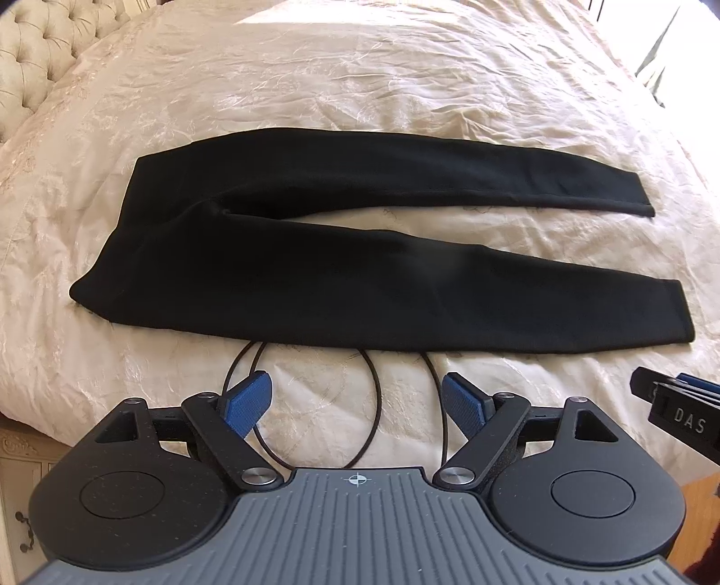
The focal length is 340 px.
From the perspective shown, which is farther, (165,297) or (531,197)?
(531,197)

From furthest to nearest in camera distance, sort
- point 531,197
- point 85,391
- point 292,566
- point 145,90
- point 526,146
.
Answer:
point 145,90
point 526,146
point 531,197
point 85,391
point 292,566

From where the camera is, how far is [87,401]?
0.920ft

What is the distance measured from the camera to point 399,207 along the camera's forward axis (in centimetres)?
38.9

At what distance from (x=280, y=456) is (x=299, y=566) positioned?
0.816 feet

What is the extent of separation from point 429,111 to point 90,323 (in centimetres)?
58.4

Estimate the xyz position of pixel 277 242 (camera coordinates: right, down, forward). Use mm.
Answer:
(-85, -61, 349)

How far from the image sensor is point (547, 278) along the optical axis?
336 millimetres

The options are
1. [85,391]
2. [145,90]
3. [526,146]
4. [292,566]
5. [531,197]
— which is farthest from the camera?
[145,90]

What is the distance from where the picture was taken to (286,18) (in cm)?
70.5

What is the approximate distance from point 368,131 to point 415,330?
0.998 ft

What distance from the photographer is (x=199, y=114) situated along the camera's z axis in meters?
0.505

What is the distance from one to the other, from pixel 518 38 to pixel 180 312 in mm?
1013

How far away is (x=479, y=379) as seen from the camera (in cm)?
28.8

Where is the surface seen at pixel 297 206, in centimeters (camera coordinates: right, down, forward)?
(-7.0, -11.0, 38.2)

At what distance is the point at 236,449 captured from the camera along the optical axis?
0.228ft

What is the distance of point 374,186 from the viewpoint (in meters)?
0.388

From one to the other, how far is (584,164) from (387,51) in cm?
44.8

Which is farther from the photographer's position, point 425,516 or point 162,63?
point 162,63

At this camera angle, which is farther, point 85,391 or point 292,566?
point 85,391

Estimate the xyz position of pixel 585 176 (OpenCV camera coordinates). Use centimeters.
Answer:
(35.1, -18.9, 40.0)

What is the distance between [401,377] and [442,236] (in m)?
0.173

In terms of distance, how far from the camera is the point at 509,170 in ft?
1.340
